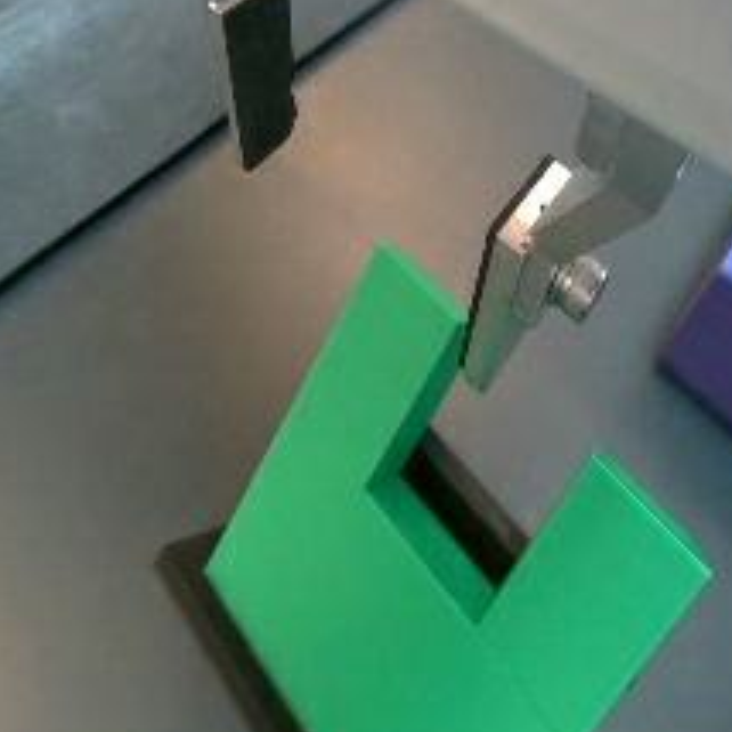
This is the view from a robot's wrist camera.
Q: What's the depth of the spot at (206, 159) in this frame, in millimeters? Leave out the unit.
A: 291
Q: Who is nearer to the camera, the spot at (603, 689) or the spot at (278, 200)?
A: spot at (603, 689)
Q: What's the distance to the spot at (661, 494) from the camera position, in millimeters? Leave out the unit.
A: 230
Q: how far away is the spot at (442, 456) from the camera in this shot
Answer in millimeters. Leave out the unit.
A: 176
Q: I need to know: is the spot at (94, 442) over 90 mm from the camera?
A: Yes.
